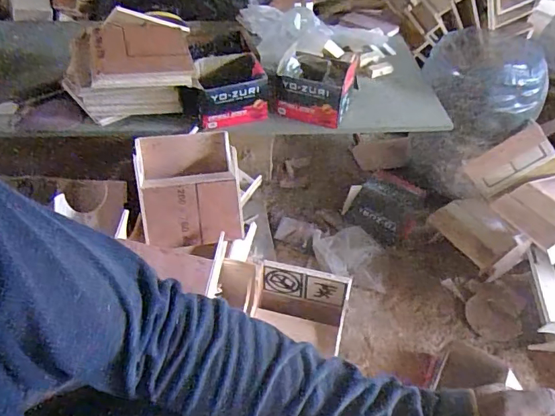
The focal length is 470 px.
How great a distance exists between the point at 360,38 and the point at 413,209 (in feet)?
1.23

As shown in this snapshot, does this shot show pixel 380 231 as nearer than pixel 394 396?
No

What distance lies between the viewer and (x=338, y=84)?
2.460ft

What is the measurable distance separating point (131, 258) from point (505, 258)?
73.3 cm

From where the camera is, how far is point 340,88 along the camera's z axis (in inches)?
29.48

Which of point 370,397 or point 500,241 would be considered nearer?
point 370,397

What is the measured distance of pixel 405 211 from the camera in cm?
94.0

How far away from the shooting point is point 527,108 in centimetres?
86.7

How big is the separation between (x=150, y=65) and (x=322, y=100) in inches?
11.01

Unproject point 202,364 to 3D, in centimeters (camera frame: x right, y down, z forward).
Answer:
(-5.8, 12.0, 36.1)

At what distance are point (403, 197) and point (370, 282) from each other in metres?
0.19

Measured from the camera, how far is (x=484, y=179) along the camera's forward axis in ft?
2.79

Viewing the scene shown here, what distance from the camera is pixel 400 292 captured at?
87.6cm

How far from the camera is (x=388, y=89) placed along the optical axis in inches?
34.49

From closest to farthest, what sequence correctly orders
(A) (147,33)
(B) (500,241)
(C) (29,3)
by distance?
(A) (147,33)
(B) (500,241)
(C) (29,3)

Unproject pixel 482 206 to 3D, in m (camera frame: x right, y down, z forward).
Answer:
(0.392, -0.003, 0.901)

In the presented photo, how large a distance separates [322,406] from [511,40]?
947 millimetres

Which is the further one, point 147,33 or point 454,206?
point 454,206

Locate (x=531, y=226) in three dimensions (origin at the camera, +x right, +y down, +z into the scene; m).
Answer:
(0.392, 0.028, 0.728)

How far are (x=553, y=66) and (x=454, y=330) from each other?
1045mm

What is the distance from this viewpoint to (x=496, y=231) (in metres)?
0.89

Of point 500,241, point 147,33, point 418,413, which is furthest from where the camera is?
point 500,241

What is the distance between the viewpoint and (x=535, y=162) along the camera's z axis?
31.98 inches
